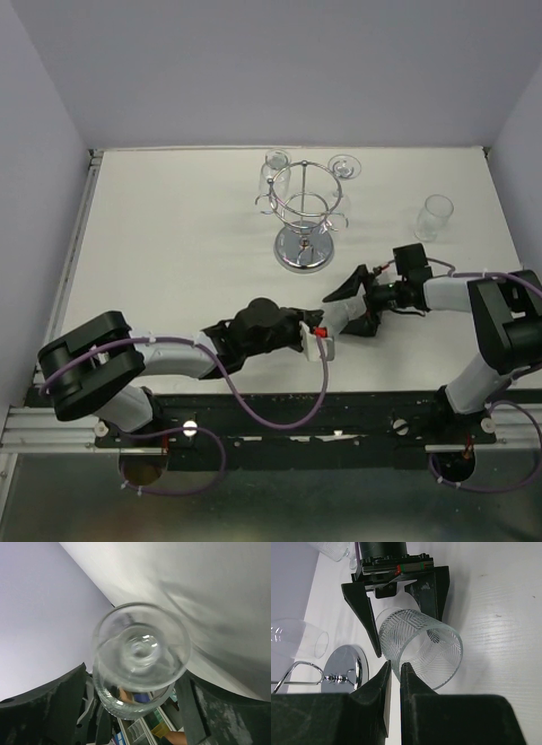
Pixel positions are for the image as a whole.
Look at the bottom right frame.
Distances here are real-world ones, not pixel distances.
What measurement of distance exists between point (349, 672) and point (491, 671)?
9.71 inches

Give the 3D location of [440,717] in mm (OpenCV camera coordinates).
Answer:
(7, 16, 36)

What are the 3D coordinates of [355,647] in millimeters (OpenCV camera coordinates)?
(-109, 3, 348)

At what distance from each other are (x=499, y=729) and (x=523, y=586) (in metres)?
0.20

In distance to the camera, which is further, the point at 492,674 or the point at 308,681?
the point at 308,681

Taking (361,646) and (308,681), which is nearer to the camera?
(361,646)

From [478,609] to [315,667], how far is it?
31.0cm

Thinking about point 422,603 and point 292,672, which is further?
point 292,672

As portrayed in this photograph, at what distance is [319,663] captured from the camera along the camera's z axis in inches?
17.60

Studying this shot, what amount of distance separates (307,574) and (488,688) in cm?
73.8

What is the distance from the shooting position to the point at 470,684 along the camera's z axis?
0.19 meters

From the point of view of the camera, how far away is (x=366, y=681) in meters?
0.30

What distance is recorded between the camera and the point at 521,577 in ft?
0.60

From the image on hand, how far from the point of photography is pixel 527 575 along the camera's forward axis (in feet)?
0.59

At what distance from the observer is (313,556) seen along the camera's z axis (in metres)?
0.66

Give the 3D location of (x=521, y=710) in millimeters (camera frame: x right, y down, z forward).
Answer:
(110, 63, 158)

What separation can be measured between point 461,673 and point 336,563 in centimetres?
53.5

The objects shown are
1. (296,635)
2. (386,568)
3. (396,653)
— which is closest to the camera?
(396,653)

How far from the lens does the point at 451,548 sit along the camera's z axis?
0.834 ft

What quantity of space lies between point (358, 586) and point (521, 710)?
0.650 ft

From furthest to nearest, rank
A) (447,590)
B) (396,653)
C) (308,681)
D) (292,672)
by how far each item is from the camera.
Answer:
1. (292,672)
2. (308,681)
3. (447,590)
4. (396,653)

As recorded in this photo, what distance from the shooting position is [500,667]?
0.18m

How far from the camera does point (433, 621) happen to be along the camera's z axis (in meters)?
0.15
